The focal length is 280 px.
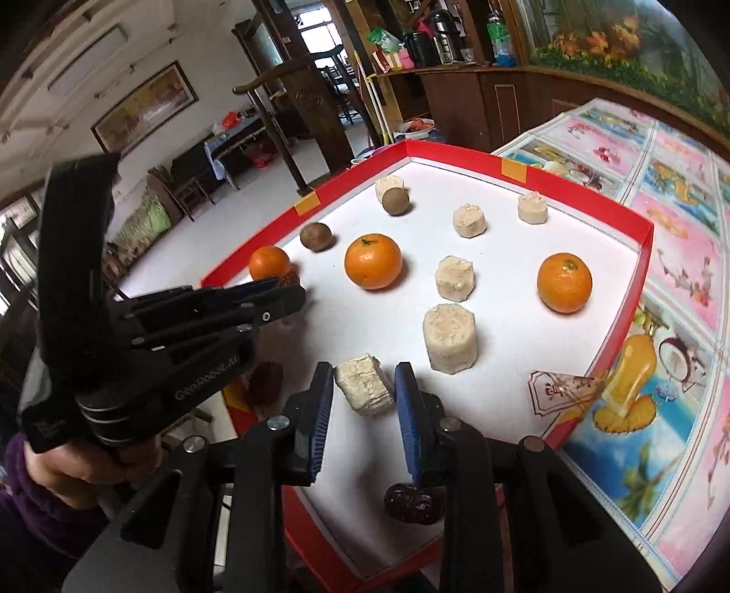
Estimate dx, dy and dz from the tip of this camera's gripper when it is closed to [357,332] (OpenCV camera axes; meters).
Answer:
(-0.003, -0.018, 0.037)

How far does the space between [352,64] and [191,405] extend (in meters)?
2.34

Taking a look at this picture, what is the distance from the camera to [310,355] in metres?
0.17

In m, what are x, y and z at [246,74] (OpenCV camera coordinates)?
(-2.025, -3.966, 3.405)

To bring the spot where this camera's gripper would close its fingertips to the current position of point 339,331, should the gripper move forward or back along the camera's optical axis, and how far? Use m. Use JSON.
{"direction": "forward", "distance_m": 0.042}

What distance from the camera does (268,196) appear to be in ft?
8.47

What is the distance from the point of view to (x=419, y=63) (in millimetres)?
1157

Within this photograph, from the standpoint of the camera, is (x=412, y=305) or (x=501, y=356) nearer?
(x=501, y=356)

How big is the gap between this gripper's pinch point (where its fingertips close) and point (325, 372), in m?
0.02

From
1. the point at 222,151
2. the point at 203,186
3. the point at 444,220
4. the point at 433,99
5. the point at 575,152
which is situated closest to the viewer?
the point at 444,220

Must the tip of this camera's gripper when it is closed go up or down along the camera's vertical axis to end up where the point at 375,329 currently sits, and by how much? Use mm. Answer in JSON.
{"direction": "up", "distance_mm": 20}

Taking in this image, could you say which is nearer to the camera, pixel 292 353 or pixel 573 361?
pixel 573 361

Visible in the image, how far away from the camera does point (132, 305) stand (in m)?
0.13

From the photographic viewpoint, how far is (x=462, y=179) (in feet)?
0.78

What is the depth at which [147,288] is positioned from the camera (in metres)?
2.41

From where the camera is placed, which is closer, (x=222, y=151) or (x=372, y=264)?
(x=372, y=264)

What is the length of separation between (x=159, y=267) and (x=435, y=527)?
11.540 feet

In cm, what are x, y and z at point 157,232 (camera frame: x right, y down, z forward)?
(-304.1, -102.1, 327.9)

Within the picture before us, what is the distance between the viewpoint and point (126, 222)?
303.8 centimetres

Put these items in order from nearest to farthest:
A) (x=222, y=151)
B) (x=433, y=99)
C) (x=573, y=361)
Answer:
1. (x=573, y=361)
2. (x=433, y=99)
3. (x=222, y=151)

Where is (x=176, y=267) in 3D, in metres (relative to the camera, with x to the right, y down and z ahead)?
(-1.867, -0.334, 2.384)

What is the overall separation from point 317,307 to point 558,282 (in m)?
0.15

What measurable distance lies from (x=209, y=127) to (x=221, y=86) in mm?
782

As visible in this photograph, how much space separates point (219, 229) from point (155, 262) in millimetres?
1202

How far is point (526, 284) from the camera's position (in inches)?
5.76

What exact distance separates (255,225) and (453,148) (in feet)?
7.50

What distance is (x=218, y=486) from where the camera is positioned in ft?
0.21
